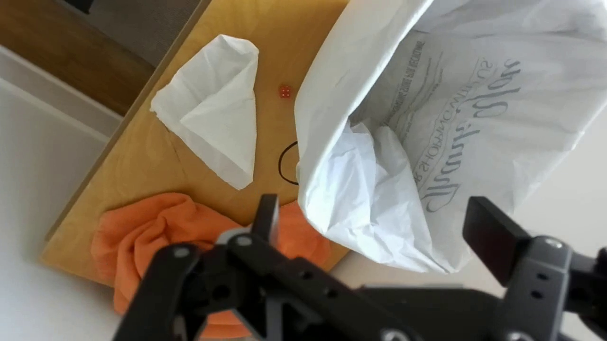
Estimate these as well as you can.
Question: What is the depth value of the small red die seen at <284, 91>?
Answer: 54.4 cm, roughly.

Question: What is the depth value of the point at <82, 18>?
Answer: 107.9 cm, roughly.

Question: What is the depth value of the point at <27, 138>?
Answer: 87.5 cm, roughly.

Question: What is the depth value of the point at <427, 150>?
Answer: 46.3 cm, roughly.

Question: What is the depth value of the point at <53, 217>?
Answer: 75.5 cm, roughly.

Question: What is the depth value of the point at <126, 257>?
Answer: 55.2 cm, roughly.

